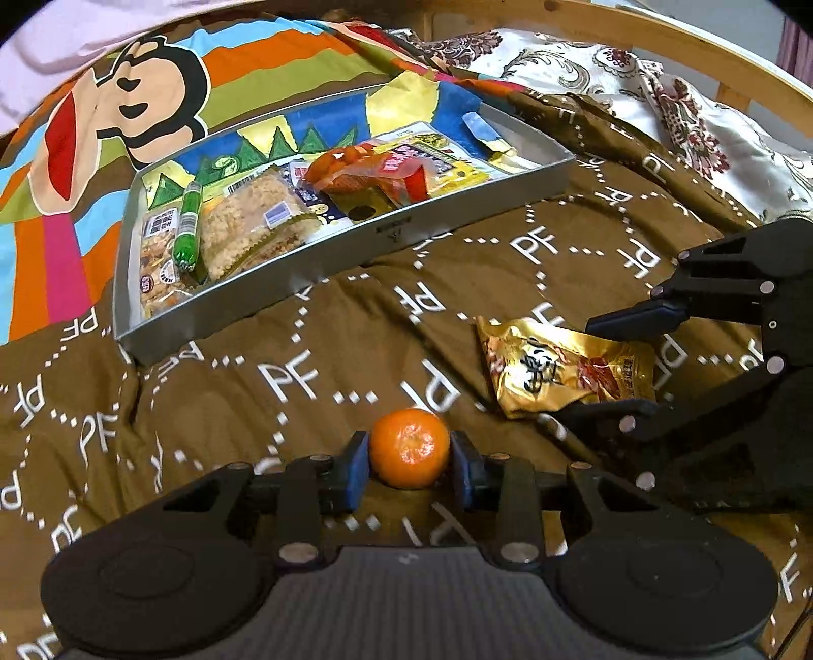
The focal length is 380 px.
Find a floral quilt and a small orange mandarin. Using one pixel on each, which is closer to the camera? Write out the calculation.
Floral quilt: pixel (660, 86), depth ≈ 26.3 cm
Small orange mandarin: pixel (409, 449), depth ≈ 14.3 cm
Comparison: 14.3 < 26.3
Closer: small orange mandarin
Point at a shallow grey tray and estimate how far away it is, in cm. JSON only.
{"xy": [385, 238], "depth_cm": 22.6}
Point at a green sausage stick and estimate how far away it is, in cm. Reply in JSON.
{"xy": [187, 228], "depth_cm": 20.9}
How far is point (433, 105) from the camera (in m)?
0.36
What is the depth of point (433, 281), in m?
0.22
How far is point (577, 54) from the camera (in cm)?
36.3
